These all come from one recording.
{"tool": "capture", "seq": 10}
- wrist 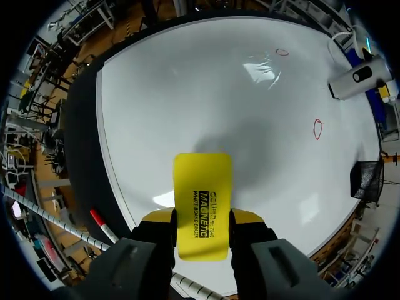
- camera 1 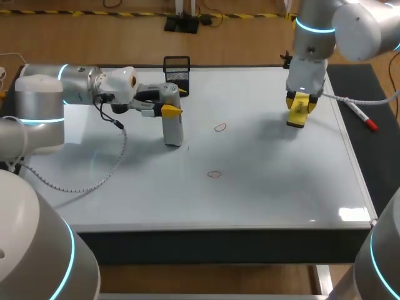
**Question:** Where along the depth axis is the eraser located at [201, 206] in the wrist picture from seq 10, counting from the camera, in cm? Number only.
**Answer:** 9.3

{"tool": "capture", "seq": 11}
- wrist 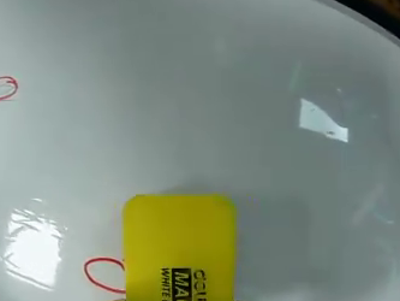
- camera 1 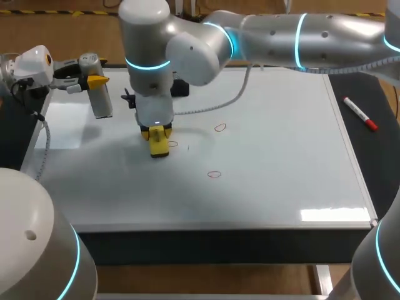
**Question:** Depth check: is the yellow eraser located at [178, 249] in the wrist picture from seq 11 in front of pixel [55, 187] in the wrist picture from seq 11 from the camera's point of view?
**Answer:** Yes.

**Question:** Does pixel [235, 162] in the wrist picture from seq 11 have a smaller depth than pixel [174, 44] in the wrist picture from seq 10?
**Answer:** Yes.

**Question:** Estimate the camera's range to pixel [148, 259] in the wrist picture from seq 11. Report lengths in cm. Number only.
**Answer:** 8.9

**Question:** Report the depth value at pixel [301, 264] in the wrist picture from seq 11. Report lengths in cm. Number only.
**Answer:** 13.5

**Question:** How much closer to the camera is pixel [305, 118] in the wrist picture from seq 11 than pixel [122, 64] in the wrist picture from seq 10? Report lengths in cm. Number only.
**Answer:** 2.9

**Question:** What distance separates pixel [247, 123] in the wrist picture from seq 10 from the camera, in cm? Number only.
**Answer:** 16.7

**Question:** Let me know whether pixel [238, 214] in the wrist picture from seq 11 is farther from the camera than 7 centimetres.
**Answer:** Yes.

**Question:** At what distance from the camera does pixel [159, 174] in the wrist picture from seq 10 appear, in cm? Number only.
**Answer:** 16.8

